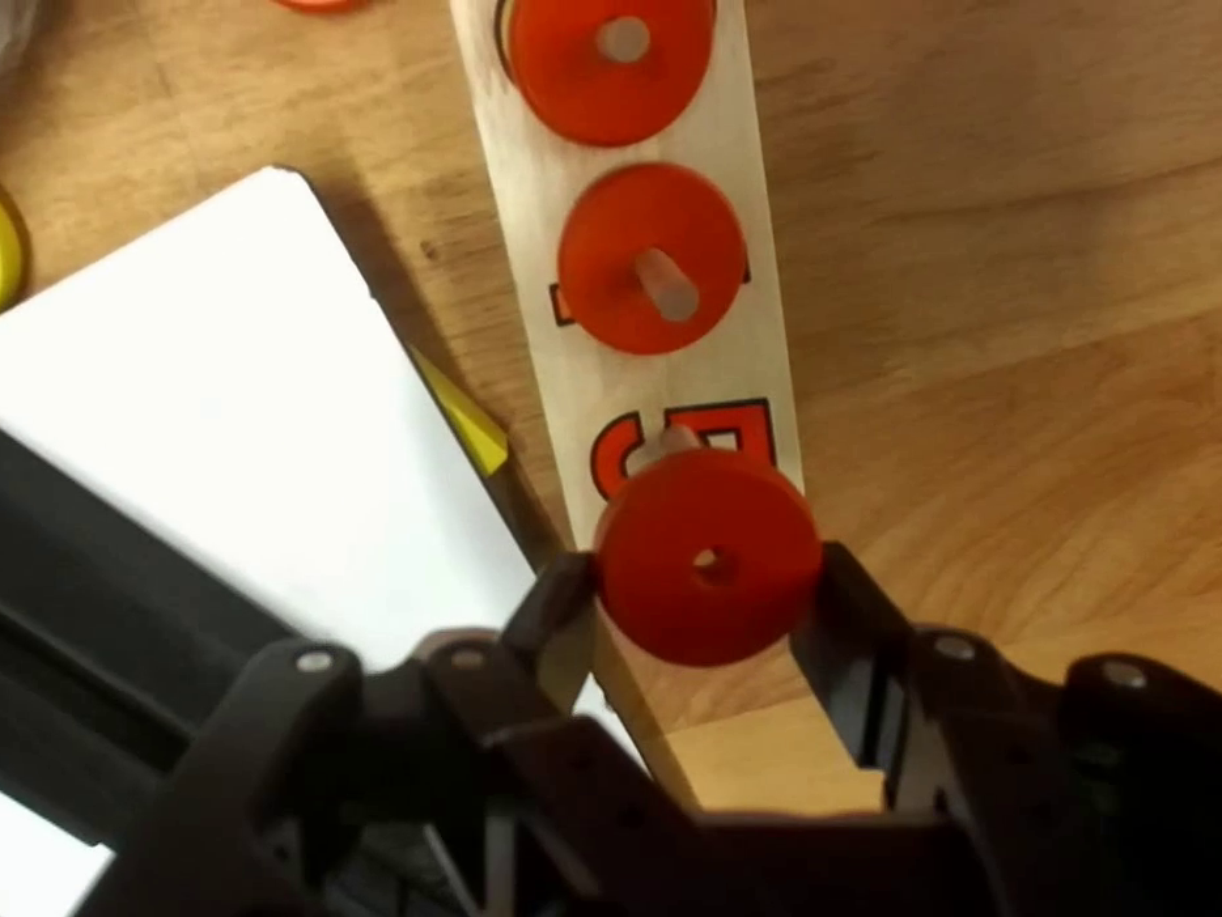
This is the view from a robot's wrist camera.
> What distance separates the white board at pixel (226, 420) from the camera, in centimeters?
Its depth is about 20 centimeters.
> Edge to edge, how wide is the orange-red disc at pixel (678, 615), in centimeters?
4 centimeters or so.
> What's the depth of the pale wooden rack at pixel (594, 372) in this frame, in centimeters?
The depth is 21 centimeters.
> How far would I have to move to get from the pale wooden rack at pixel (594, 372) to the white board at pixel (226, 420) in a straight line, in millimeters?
I'd say 77 millimeters.
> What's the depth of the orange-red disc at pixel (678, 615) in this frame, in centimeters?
Maybe 15 centimeters.
